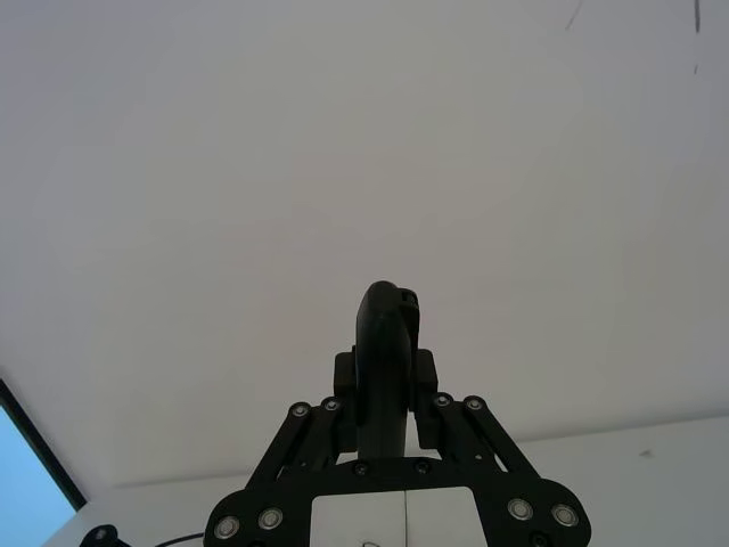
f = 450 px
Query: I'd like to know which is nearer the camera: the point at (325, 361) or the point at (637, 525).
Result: The point at (637, 525).
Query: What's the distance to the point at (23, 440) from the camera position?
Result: 66.5 cm.
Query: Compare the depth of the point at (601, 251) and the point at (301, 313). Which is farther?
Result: The point at (301, 313).
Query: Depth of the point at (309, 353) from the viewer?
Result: 48.0 cm.
